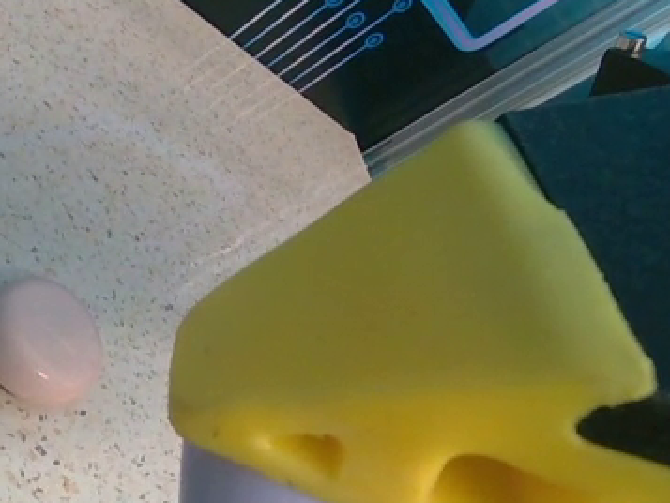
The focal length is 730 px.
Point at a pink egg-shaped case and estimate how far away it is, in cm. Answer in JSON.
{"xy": [42, 342], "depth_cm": 25.8}
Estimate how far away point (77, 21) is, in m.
0.42
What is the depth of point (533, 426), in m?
0.05
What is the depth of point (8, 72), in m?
0.34
